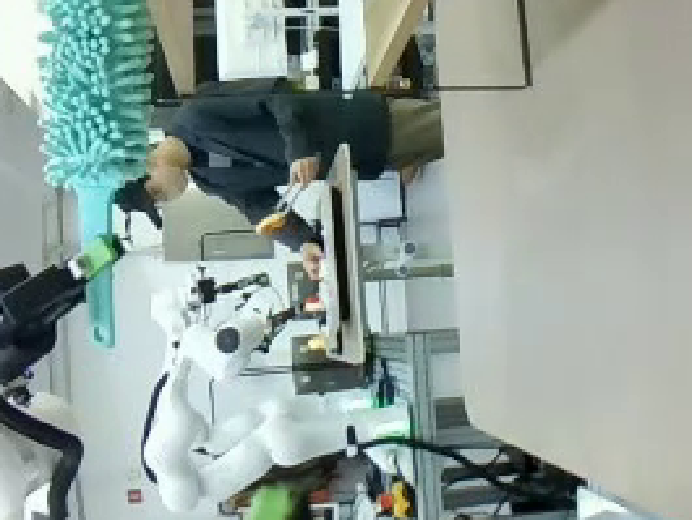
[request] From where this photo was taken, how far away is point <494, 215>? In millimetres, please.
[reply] The depth is 1062 mm.
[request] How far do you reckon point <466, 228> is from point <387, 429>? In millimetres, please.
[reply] About 1326 mm apart.
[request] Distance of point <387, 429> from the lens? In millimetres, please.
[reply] It's 2430 mm away.
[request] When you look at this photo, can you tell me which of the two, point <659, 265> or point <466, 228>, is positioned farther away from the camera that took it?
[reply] Point <466, 228> is further away.
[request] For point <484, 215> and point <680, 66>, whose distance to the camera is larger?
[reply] The farther one is point <484, 215>.
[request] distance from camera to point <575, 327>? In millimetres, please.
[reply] I'd say 829 mm.
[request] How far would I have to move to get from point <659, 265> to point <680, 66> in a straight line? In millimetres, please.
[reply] roughly 144 mm
